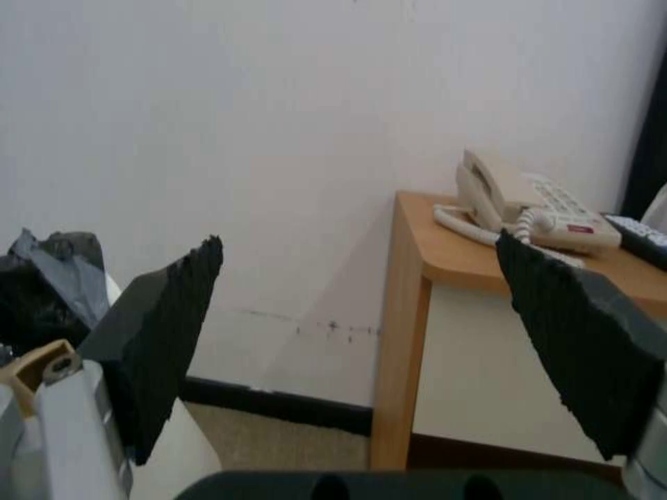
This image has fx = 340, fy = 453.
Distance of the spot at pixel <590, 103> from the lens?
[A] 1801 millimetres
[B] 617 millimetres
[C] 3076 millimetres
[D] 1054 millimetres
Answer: B
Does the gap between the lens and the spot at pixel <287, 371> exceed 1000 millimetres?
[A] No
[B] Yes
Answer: A
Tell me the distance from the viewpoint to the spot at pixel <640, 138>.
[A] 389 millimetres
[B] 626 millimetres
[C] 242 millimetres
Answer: B
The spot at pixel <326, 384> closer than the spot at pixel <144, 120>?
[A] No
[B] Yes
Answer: A
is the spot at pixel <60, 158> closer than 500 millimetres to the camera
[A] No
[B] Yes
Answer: A
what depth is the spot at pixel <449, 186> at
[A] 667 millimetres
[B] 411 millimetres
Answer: A
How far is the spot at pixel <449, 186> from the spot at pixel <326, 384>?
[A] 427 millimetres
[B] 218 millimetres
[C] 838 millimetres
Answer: A
